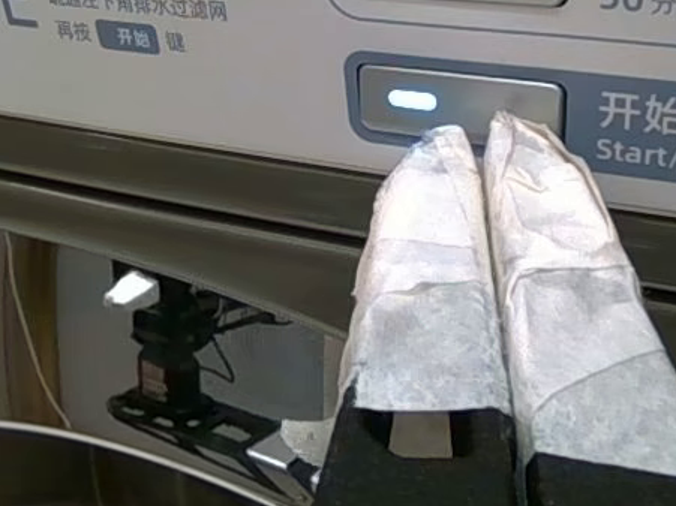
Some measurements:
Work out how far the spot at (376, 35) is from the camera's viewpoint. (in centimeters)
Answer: It's about 13.3 cm away.
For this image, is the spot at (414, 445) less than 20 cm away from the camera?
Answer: Yep
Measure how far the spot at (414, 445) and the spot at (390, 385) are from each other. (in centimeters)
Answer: Roughly 0.7 cm in a straight line.
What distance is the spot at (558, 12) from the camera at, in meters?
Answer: Estimated at 0.120 m.
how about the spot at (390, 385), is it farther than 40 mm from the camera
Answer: Yep
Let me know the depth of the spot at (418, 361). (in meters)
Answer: Roughly 0.091 m.
